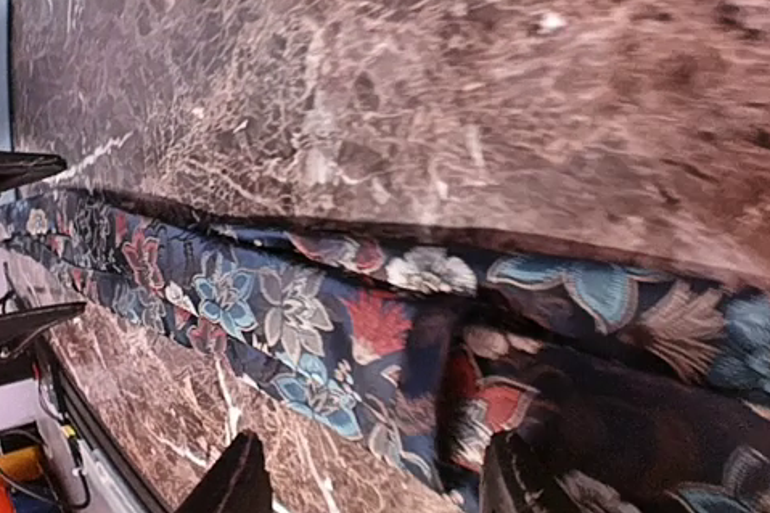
> tool tip to the floral cloth located at (719, 423), distance please
(1) 112 mm (2) 34 mm (3) 62 mm
(3)
